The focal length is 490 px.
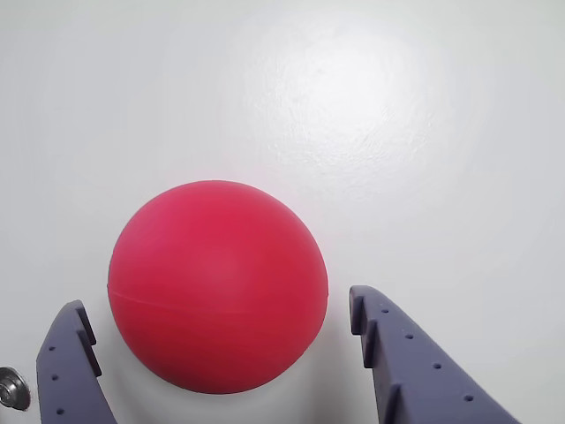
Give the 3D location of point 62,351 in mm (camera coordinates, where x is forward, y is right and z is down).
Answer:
(96, -62, 34)

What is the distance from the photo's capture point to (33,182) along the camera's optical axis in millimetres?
167

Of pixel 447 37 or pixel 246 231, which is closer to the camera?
pixel 246 231

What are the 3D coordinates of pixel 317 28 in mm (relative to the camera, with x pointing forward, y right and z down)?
(171, 0, -68)

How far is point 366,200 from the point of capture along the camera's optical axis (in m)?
0.169

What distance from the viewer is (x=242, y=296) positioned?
0.109m

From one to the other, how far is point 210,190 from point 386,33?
0.094 m

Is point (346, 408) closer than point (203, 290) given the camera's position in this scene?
No

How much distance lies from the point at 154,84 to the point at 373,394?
0.142m

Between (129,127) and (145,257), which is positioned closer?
(145,257)

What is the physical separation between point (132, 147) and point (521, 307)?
0.524ft

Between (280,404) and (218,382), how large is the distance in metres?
0.062

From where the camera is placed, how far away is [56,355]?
94 mm

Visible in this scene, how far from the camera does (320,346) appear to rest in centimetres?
16.7

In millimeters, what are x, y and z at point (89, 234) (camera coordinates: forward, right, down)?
(167, -87, 10)

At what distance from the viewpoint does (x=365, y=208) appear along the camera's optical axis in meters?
0.169

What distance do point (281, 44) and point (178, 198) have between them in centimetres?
8.0

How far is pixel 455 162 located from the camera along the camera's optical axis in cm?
17.0

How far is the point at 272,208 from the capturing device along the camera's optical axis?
128 millimetres

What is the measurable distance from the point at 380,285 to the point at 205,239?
0.077 metres

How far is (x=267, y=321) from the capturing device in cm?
11.2
